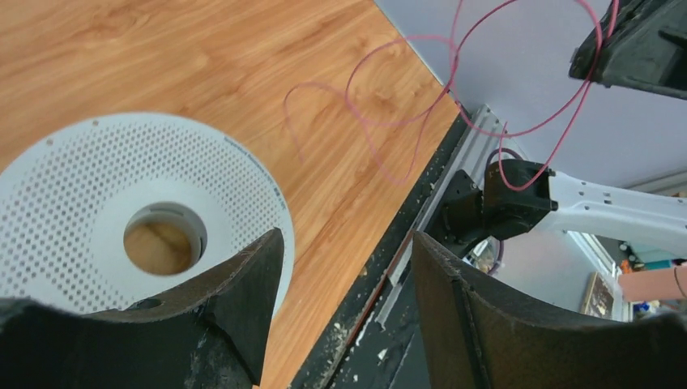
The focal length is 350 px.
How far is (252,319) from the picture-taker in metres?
0.102

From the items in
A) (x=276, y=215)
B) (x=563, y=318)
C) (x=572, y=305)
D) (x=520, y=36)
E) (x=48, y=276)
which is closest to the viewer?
(x=563, y=318)

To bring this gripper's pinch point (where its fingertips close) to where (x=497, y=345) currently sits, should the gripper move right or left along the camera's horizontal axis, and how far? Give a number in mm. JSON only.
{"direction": "right", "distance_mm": 29}

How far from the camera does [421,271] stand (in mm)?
129

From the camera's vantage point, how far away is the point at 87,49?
32.0cm

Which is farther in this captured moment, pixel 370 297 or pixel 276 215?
pixel 370 297

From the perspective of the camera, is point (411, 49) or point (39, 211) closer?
point (39, 211)

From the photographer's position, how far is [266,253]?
0.391 feet

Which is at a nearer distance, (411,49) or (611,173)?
(411,49)

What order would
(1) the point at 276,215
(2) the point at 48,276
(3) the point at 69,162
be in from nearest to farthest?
(2) the point at 48,276 < (3) the point at 69,162 < (1) the point at 276,215

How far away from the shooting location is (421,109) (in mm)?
584

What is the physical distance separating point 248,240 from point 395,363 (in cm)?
23.5

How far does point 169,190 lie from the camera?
0.259 metres

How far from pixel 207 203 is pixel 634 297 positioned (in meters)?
0.883

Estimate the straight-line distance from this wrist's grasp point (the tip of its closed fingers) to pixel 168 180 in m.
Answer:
0.177

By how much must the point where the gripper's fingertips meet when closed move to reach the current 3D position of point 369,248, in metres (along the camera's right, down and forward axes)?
(0.025, 0.045, 0.284)

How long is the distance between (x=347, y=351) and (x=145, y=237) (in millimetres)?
230

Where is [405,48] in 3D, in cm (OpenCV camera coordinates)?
(9.8, -26.4, 61.6)

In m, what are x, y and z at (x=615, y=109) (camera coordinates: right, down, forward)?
(0.462, -0.153, 0.603)

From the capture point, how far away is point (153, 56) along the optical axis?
0.353m

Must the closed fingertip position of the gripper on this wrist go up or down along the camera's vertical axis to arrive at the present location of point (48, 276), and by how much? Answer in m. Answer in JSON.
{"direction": "down", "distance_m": 0.030}

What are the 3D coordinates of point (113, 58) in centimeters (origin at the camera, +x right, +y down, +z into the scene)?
(-22.5, -13.3, 33.0)

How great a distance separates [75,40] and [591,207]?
1.829 feet

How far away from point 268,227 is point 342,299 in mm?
142

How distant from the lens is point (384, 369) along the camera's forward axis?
388 millimetres

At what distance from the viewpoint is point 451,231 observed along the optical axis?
0.506 metres
